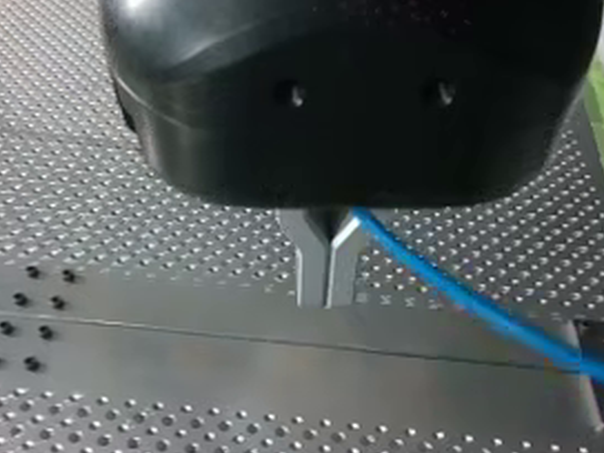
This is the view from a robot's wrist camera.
Please estimate how far the surface at 218,209 lies from the surface at 214,249. [mm] Leave out the unit.
Answer: 54
Tell me the distance from the camera to the surface at 385,320. [mm] Leave out the unit.
Answer: 549
how far apart the surface at 596,385 and the surface at 578,189
[mm] Leave out the unit.
Answer: 246
Straight-line distance, the surface at 9,220 to the surface at 385,320? [mm] Leave out the unit.
Answer: 345
Tell me whether the surface at 596,385 is closer to the camera than the surface at 218,209.
Answer: Yes
Tell me how far into the scene the surface at 578,189 sits, measured from the camera. [mm] Leave out the unit.
Answer: 695
Please compare the surface at 540,407 and the surface at 214,249 and say which is nearer to the camera.
Answer: surface at 540,407
